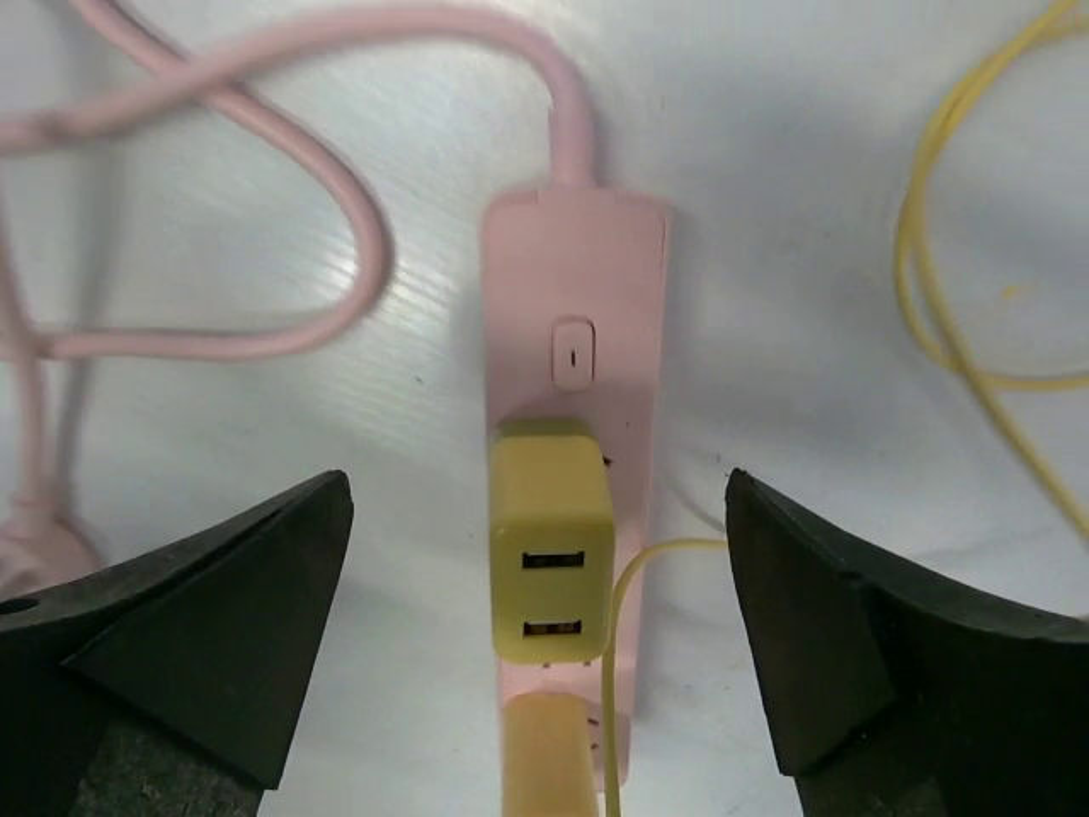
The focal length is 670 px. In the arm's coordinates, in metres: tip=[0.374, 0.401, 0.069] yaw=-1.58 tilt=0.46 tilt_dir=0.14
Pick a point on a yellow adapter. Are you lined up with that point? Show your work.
Yellow adapter: pixel (553, 535)
Going straight down, the gripper lands at: (534, 488)
Gap right in the image ≈ 0.006 m
Gap up in the image ≈ 0.000 m
Image right, in the arm's axes = (cos(yaw), sin(yaw)) = (cos(-1.58), sin(-1.58)) = (-0.009, -1.000)
Image up, in the arm's axes = (-sin(yaw), cos(yaw)) = (1.000, -0.009)
Move = gap right * image right + gap up * image up = 0.006 * (-0.009, -1.000) + 0.000 * (1.000, -0.009) = (0.000, -0.006) m
New position = tip + move = (0.374, 0.401) + (0.000, -0.006) = (0.374, 0.395) m
Length of the move = sqrt(0.000^2 + (-0.006)^2) = 0.006 m
Lined up (within 0.02 m)? 0.006 < 0.02, so yes
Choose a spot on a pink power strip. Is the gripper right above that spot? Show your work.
Pink power strip: pixel (572, 254)
Going straight down, the gripper lands at: (534, 488)
Gap right in the image ≈ 0.007 m
Gap up in the image ≈ 0.047 m
Image right, in the arm's axes = (cos(yaw), sin(yaw)) = (cos(-1.58), sin(-1.58)) = (-0.009, -1.000)
Image up, in the arm's axes = (-sin(yaw), cos(yaw)) = (1.000, -0.009)
Move = gap right * image right + gap up * image up = 0.007 * (-0.009, -1.000) + 0.047 * (1.000, -0.009) = (0.047, -0.007) m
New position = tip + move = (0.374, 0.401) + (0.047, -0.007) = (0.421, 0.394) m
Length of the move = sqrt(0.047^2 + (-0.007)^2) = 0.048 m
Lined up (within 0.02 m)? 0.048 >= 0.02, so no
